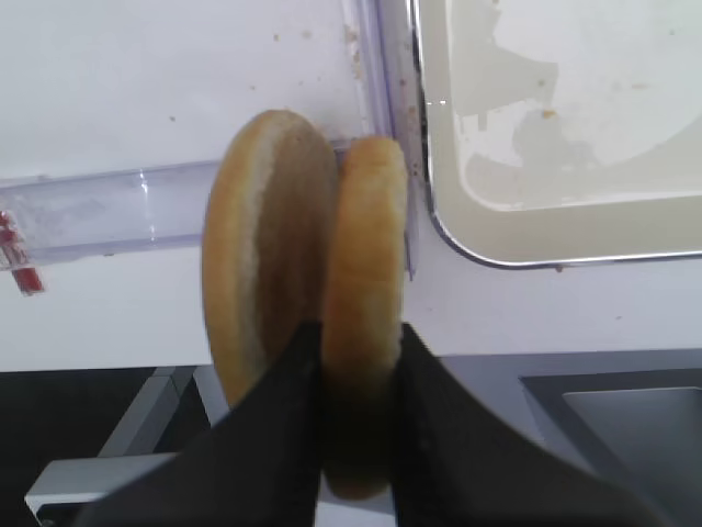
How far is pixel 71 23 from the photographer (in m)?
0.188

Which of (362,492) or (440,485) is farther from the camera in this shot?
(362,492)

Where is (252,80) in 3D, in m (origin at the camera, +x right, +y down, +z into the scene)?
(-0.035, -0.056, 0.190)

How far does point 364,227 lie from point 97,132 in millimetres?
152

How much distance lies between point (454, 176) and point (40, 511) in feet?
0.880

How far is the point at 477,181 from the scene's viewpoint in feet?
0.644

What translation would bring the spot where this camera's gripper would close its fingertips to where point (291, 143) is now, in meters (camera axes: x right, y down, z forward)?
(-0.018, -0.054, 0.024)

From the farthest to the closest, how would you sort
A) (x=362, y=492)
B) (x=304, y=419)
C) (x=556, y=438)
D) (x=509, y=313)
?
(x=556, y=438) > (x=509, y=313) > (x=362, y=492) > (x=304, y=419)

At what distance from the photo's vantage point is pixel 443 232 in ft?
0.602

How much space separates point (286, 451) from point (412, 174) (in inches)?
5.60

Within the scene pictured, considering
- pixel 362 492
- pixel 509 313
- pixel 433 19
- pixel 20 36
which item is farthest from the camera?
pixel 509 313

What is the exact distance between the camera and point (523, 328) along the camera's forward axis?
228mm

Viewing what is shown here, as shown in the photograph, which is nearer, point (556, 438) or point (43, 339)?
point (43, 339)

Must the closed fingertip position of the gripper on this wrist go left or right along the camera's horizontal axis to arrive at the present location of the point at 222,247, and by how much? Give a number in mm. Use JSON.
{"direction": "left", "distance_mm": 30}

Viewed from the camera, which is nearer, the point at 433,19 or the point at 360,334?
the point at 360,334

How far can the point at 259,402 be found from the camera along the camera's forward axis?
0.083 metres

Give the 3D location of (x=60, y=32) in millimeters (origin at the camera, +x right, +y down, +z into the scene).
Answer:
(-102, -72, 190)

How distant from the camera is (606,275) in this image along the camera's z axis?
0.694ft

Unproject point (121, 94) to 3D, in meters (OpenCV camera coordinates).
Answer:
(-0.085, -0.052, 0.198)

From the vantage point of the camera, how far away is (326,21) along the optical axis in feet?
0.585

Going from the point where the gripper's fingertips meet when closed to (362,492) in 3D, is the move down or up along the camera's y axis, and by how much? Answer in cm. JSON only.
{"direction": "down", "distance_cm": 2.1}

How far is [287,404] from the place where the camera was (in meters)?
0.082

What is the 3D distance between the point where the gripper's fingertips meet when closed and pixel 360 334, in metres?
0.027

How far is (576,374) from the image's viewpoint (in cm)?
47.0

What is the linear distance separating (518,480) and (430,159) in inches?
5.02

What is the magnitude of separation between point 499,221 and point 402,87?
0.060 metres
